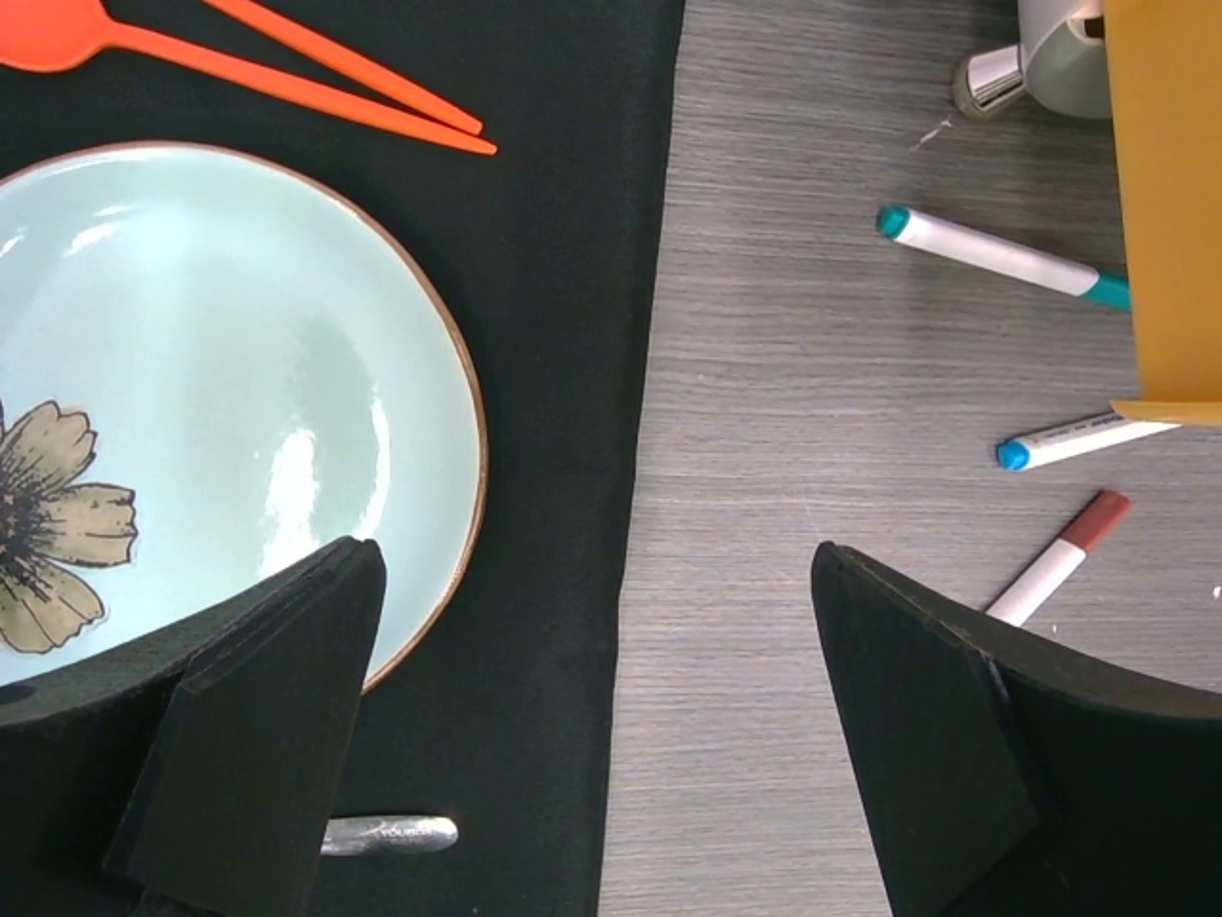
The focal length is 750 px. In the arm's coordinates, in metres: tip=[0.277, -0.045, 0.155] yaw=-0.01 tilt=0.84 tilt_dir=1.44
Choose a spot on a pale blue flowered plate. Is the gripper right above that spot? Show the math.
Pale blue flowered plate: pixel (239, 386)
Going straight down, the gripper lands at: (554, 498)
Offset right in the image ~ -0.109 m
Offset up in the image ~ 0.040 m
Image right, in the arm's axes = (cos(yaw), sin(yaw)) = (cos(-0.01), sin(-0.01)) = (1.000, -0.010)
Image up, in the arm's axes = (-sin(yaw), cos(yaw)) = (0.010, 1.000)
Move = offset right * image right + offset up * image up = -0.109 * (1.000, -0.010) + 0.040 * (0.010, 1.000) = (-0.109, 0.041) m
Target = tip + move = (0.277, -0.045) + (-0.109, 0.041) = (0.168, -0.004) m
Length of the move = sqrt((-0.109)**2 + 0.041**2) = 0.116 m
Lined up (within 0.02 m)? 0.116 >= 0.02, so no
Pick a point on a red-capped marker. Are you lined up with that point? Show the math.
Red-capped marker: pixel (1110, 507)
Going straight down, the gripper lands at: (554, 498)
Offset right in the image ~ 0.235 m
Offset up in the image ~ -0.008 m
Image right, in the arm's axes = (cos(yaw), sin(yaw)) = (cos(-0.01), sin(-0.01)) = (1.000, -0.010)
Image up, in the arm's axes = (-sin(yaw), cos(yaw)) = (0.010, 1.000)
Move = offset right * image right + offset up * image up = 0.235 * (1.000, -0.010) + (-0.008) * (0.010, 1.000) = (0.235, -0.010) m
Target = tip + move = (0.277, -0.045) + (0.235, -0.010) = (0.512, -0.055) m
Length of the move = sqrt(0.235**2 + (-0.010)**2) = 0.235 m
Lined up (within 0.02 m)? 0.235 >= 0.02, so no
